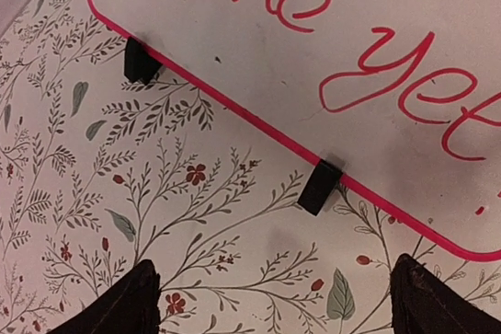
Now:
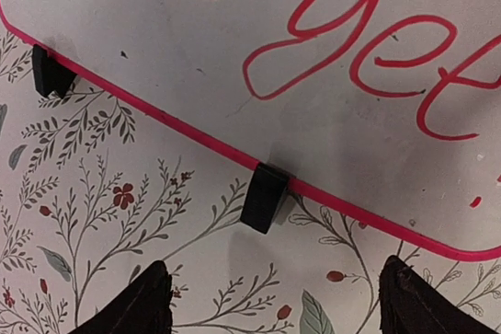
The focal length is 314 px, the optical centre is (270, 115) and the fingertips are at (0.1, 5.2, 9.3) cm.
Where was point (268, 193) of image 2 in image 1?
[324, 184]
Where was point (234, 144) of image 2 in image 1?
[302, 143]
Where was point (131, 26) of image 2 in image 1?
[229, 39]
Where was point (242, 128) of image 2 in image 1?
[310, 131]
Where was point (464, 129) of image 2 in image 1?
[475, 153]
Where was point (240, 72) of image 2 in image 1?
[316, 89]
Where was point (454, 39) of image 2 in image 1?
[475, 87]
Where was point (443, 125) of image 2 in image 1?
[460, 148]
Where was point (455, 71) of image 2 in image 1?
[473, 110]
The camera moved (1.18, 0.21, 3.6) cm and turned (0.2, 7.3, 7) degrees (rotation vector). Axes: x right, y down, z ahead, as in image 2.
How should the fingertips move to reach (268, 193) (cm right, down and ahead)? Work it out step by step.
In image 1: (324, 184)
Lens distortion: too large to triangulate
Depth ≈ 11.5 cm
Right of the camera = (x - centre x) * depth / focal length = (268 - 270) * 11.5 / 314 = -0.1 cm
Down from the camera = (y - centre y) * depth / focal length = (193 - 115) * 11.5 / 314 = 2.9 cm
Offset = (right, down, depth) - fingertips = (-0.1, 2.9, 11.5) - (0.1, 5.2, 9.3) = (-0.2, -2.3, 2.2) cm
Between the fingers? no
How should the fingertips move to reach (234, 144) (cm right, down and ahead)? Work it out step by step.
In image 1: (302, 143)
Lens distortion: small
Without the rotation = (302, 143) rotated by (-0.2, -7.3, -7) degrees = (265, 142)
Shift in x = 265 - 234 = 31 px
Pixels from centre = 265 - 270 = -5 px
Depth = (focal length * move right - pixels from centre * move ahead) / shift = (314 * 1.18 - (-5) * 3.6) / 31 = (370.52 - (-18)) / 31 = 388.52 / 31 = 12.5 cm
Right of the camera = (x - centre x) * depth / focal length = (234 - 270) * 12.5 / 314 = -1.4 cm
Down from the camera = (y - centre y) * depth / focal length = (144 - 115) * 12.5 / 314 = 1.2 cm
Offset = (right, down, depth) - fingertips = (-1.4, 1.2, 12.5) - (0.1, 5.2, 9.3) = (-1.5, -4.0, 3.2) cm
Between the fingers? no
